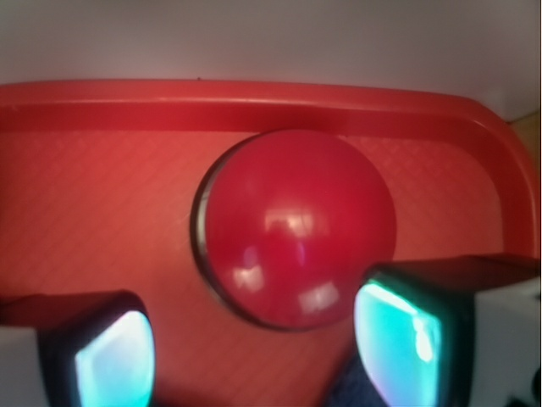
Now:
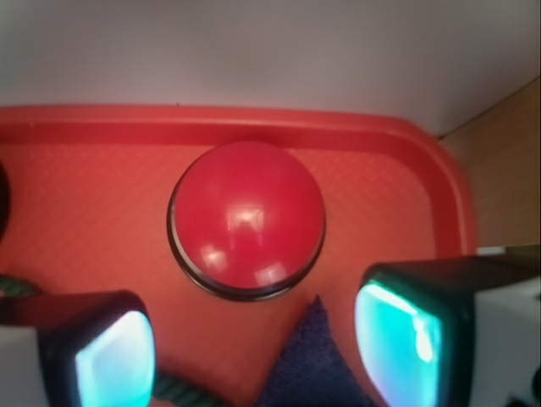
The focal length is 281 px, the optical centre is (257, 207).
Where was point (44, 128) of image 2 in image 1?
[31, 113]
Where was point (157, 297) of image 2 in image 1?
[179, 321]
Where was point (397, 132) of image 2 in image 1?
[469, 117]
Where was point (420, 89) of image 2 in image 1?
[507, 65]
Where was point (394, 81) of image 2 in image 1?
[480, 53]
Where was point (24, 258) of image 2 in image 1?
[14, 273]
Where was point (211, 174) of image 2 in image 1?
[251, 171]
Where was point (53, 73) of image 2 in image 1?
[39, 40]
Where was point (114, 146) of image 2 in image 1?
[118, 133]
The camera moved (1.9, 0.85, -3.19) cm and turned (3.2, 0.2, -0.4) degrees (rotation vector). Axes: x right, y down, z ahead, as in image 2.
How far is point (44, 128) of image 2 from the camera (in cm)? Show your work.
Match in image 1: (31, 113)
Lens distortion: too large to triangulate
Depth by eye ≈ 16.1 cm
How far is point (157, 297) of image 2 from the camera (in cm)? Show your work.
Match in image 1: (179, 321)
Lens distortion: small
With the camera's turn undone = (179, 321) rotated by (-3.2, -0.2, 0.4) degrees = (175, 339)
Disparity in y = 339 - 297 = 42 px
Pixels from centre = 339 - 207 = 132 px
Depth = (focal length · move down - pixels from centre · move ahead) / disparity = (281 · 0.85 - 132 · (-3.19)) / 42 = (238.85 - (-421.08)) / 42 = 659.93 / 42 = 15.7 cm
